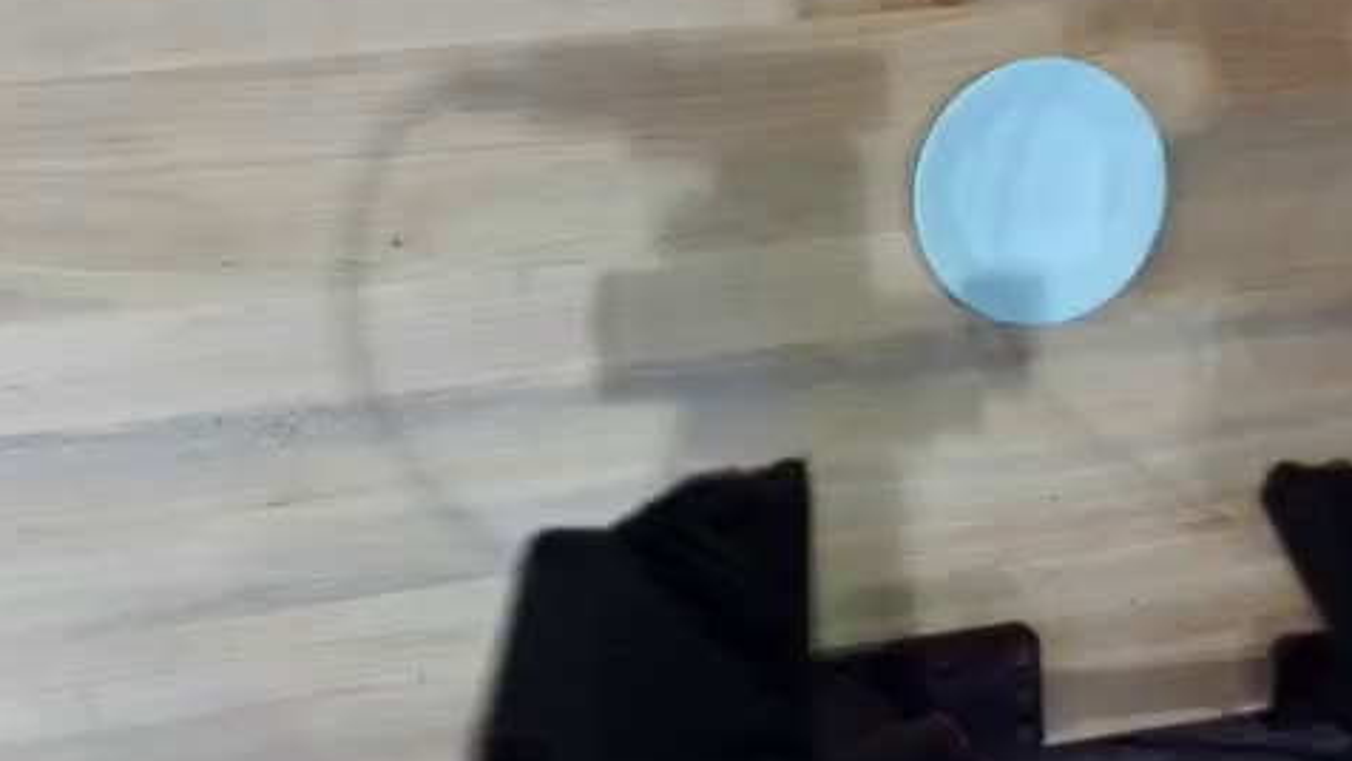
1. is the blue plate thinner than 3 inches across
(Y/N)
N
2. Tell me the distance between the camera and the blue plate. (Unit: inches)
18.0
